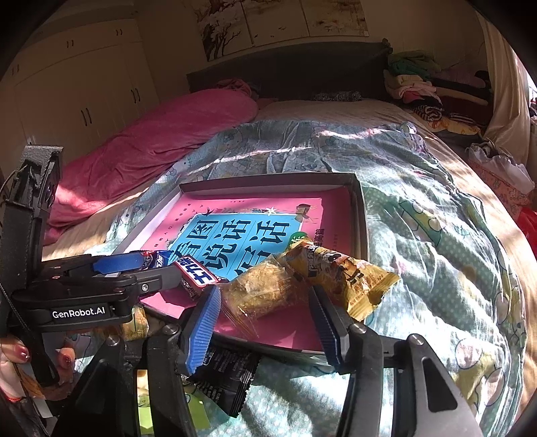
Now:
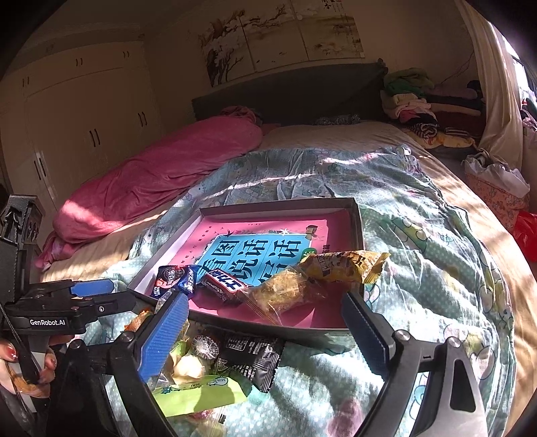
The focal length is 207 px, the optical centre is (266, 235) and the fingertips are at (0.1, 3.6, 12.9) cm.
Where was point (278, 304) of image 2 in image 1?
[252, 308]
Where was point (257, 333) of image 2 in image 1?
[227, 343]
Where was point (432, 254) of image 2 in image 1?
[446, 249]
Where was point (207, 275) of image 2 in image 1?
[175, 263]
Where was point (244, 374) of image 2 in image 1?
[208, 395]
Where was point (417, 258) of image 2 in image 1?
[429, 253]
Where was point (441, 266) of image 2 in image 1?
[457, 265]
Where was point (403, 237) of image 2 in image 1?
[413, 224]
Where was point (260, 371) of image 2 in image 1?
[228, 393]
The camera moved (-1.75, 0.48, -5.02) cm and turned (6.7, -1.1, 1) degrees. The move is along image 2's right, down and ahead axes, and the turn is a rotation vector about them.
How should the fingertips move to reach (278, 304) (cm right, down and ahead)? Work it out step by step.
Same point in image 1: (252, 308)
Lens distortion: small
Without the rotation = (252, 308) rotated by (-6.7, 1.1, -1) degrees = (257, 337)
Parallax in y = 337 - 304 = 33 px
Pixels from centre = 337 - 235 = 102 px
Depth = (focal length * move down - pixels from centre * move ahead) / parallax = (207 * 0.48 - 102 * (-5.02)) / 33 = (99.36 - (-512.04)) / 33 = 611.4 / 33 = 18.5 cm
Right of the camera ≈ 1.1 cm
Down from the camera ≈ 6.5 cm
From the fingertips = (right, down, depth) - fingertips = (1.1, 6.5, 18.5) - (0.1, 3.6, 12.9) = (1.0, 2.9, 5.6) cm
Would closing now pinch that exact spot? no
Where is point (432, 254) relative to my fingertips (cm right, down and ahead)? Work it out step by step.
Same point in image 1: (446, 249)
Lens distortion: too large to triangulate
Depth by eye ≈ 19.5 cm
Right of the camera ≈ 20.7 cm
Down from the camera ≈ 2.4 cm
From the fingertips = (right, down, depth) - fingertips = (20.7, 2.4, 19.5) - (0.1, 3.6, 12.9) = (20.6, -1.2, 6.6) cm
Would closing now pinch that exact spot? no
